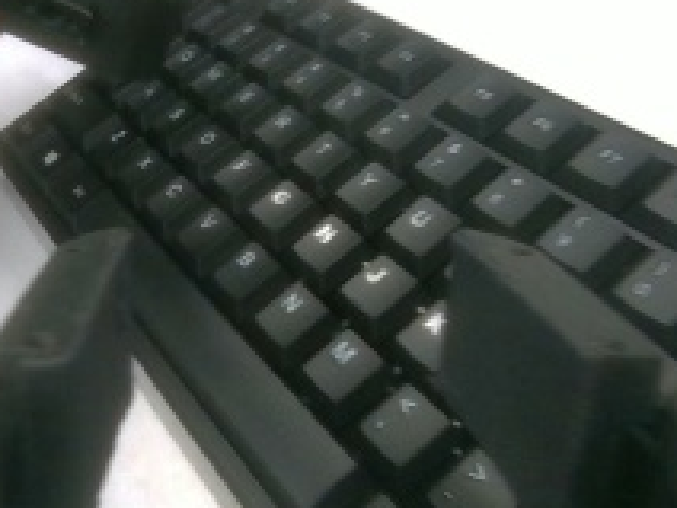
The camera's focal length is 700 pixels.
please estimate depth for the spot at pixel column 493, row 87 0.194 metres
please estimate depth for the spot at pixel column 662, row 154 0.173 metres
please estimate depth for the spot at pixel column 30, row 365 0.068 metres
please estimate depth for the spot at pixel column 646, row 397 0.073 metres
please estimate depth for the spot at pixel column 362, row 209 0.179 metres
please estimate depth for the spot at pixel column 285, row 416 0.152 metres
